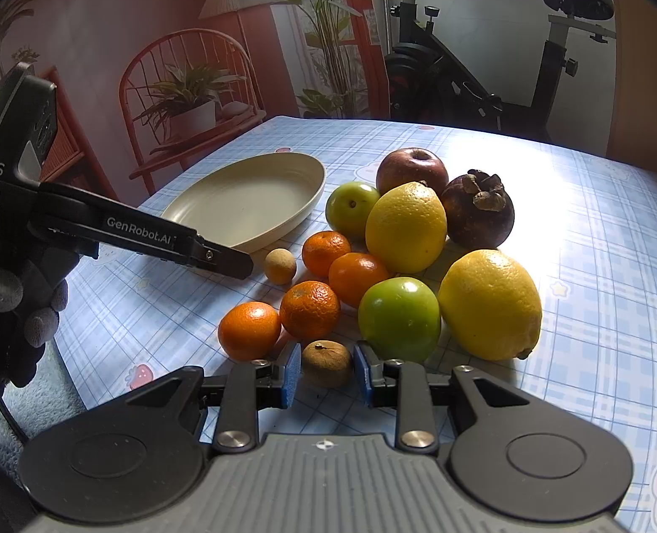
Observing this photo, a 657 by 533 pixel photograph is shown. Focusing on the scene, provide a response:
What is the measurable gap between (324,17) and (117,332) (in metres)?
1.054

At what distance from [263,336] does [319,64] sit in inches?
39.62

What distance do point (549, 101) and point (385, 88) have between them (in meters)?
0.616

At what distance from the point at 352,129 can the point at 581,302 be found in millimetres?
415

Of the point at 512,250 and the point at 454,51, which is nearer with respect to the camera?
the point at 512,250

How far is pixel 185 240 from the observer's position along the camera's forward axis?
142 mm

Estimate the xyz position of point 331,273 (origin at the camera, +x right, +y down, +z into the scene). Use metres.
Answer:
(0.002, 0.004, 0.207)

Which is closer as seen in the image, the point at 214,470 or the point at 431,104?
the point at 214,470

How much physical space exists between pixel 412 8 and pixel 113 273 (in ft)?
3.979

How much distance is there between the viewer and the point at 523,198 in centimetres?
26.2

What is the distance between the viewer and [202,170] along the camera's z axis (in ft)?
1.564

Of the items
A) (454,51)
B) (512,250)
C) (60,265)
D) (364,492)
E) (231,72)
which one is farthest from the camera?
(454,51)

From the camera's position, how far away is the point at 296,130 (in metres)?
0.521

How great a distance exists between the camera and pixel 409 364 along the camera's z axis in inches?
3.77

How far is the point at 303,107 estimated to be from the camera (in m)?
0.953

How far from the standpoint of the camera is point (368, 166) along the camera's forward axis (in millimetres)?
359

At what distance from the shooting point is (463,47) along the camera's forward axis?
997 millimetres

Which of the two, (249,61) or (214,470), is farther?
(249,61)

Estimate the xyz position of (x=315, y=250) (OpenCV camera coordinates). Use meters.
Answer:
(-0.009, -0.012, 0.226)

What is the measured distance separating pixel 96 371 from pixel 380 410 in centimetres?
23.7

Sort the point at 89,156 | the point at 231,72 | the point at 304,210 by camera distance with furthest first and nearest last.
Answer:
the point at 231,72, the point at 89,156, the point at 304,210

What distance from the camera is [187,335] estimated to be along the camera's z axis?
0.725 feet

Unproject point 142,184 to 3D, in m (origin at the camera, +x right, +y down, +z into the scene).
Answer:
(-0.554, -0.249, 0.802)
